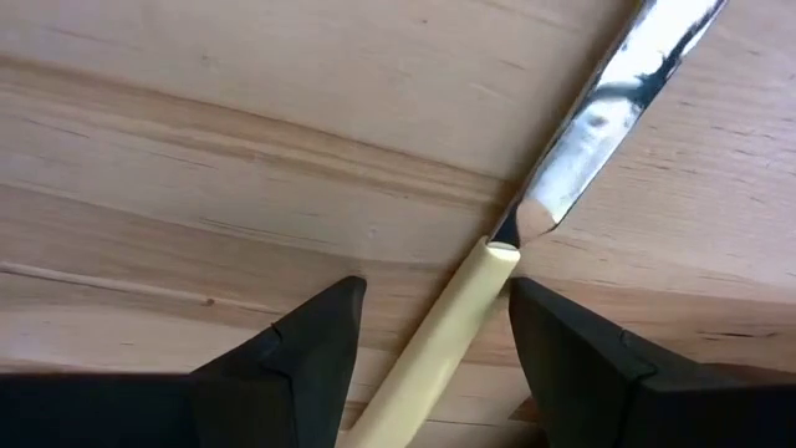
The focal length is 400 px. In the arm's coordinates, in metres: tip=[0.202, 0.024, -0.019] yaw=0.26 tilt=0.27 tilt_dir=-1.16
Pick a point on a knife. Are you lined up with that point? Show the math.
Knife: pixel (479, 280)
Where the gripper would land: (437, 298)
Offset right in the picture ~ 0.007 m
Offset up in the picture ~ 0.018 m
Picture right, in the arm's axes = (cos(yaw), sin(yaw)) = (cos(0.26), sin(0.26)) = (0.966, 0.257)
Picture up, in the arm's axes = (-sin(yaw), cos(yaw)) = (-0.257, 0.966)
Move = offset right * picture right + offset up * picture up = 0.007 * (0.966, 0.257) + 0.018 * (-0.257, 0.966) = (0.002, 0.019) m
Target = tip + move = (0.202, 0.024) + (0.002, 0.019) = (0.204, 0.043) m
Length of the move = sqrt(0.002**2 + 0.019**2) = 0.019 m
Lined up (within 0.02 m)? 0.019 < 0.02, so yes
